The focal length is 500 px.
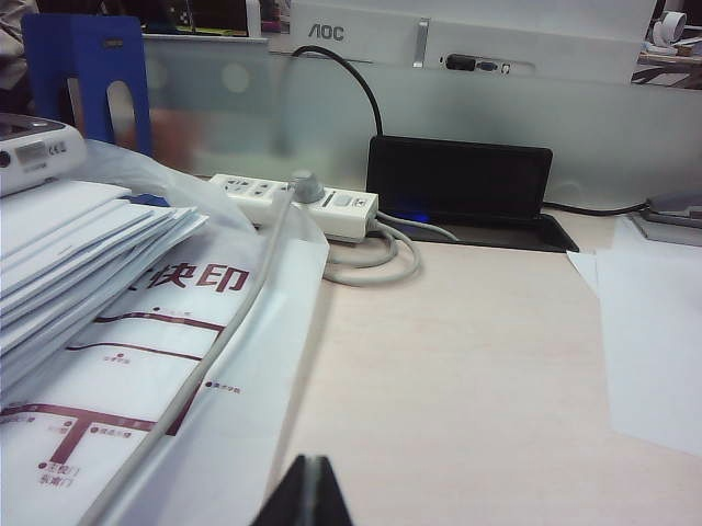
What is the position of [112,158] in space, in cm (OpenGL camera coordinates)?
(-24.8, 10.6, -50.1)

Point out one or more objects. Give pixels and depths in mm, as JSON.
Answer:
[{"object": "white power strip", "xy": [347, 220], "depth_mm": 507}, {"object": "black box", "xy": [460, 182], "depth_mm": 630}]

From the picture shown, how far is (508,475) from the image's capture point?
287 millimetres

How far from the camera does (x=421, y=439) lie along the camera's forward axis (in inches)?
12.02

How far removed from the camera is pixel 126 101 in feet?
1.901

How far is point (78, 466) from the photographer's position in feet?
0.782

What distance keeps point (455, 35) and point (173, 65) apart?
40.4cm

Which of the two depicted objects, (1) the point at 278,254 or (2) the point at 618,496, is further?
(1) the point at 278,254

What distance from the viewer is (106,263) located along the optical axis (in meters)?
0.332

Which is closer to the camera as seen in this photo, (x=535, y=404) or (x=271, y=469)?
(x=271, y=469)

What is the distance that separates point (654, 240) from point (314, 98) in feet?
1.475

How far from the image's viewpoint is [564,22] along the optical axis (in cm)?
71.2

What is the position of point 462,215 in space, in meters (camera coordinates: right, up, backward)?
(0.132, 0.064, -0.645)

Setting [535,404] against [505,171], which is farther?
[505,171]

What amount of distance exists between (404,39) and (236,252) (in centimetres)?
52.1

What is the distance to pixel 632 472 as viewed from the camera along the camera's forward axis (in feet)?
0.966

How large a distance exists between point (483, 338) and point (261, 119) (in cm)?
41.7

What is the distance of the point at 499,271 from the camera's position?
0.504 meters
